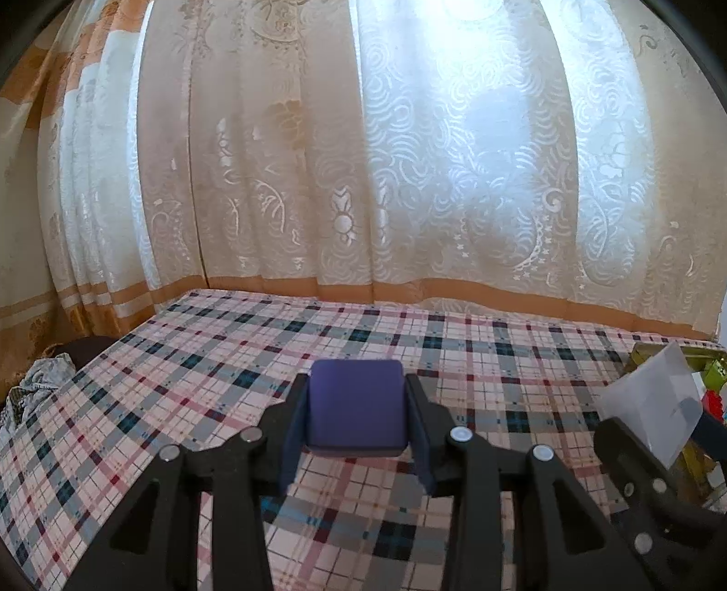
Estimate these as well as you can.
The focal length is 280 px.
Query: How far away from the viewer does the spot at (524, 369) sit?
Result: Somewhere near 0.252 m.
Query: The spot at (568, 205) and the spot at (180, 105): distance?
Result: 0.593 m or so.
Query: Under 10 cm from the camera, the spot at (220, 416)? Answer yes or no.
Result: No
